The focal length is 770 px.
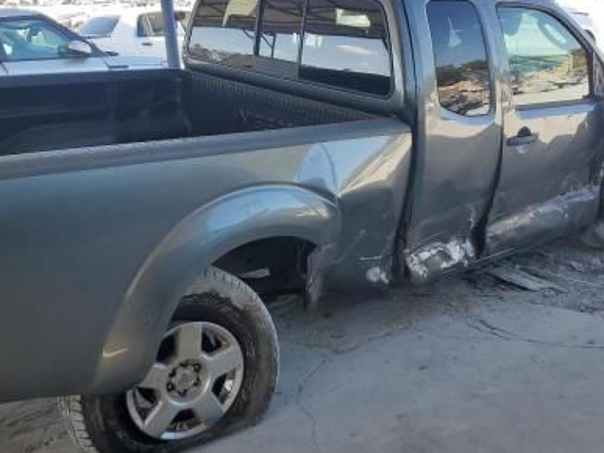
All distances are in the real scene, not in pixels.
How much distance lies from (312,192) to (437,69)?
100cm

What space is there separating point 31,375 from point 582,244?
4052 millimetres

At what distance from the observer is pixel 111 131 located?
15.5 ft

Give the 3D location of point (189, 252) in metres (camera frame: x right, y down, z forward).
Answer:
(-0.41, 0.09, 2.78)

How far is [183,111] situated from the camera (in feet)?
16.2

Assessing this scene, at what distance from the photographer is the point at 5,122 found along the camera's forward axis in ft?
13.9

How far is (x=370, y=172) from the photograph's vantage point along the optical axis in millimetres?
3459

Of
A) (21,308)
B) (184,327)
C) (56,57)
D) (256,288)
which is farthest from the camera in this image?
(56,57)

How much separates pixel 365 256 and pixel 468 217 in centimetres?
78

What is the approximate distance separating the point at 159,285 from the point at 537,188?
8.66 ft

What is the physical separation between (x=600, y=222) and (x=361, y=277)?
2351 mm

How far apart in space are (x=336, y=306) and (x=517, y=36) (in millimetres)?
1797

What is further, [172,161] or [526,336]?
[526,336]

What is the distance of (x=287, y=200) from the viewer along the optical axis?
3.11 m

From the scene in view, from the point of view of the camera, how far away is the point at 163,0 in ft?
27.8

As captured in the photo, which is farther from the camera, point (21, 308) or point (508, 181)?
point (508, 181)

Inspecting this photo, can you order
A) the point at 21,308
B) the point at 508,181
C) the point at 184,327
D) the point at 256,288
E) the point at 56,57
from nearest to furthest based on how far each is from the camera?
1. the point at 21,308
2. the point at 184,327
3. the point at 256,288
4. the point at 508,181
5. the point at 56,57

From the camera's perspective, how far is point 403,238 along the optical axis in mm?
3839

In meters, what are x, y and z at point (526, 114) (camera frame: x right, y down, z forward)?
(1.21, -0.60, 4.27)

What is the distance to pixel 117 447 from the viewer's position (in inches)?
117

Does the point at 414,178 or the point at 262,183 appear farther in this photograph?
the point at 414,178

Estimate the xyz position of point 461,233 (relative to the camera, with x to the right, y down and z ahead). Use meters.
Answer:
(0.85, 0.04, 4.19)

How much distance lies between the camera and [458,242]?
13.8ft
